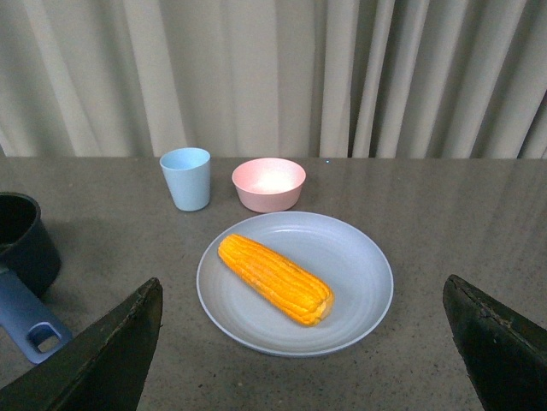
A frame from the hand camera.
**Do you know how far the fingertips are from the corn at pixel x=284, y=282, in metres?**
0.267 metres.

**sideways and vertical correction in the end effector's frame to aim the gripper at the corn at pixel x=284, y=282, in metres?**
0.002 metres to the right, 0.179 metres down.

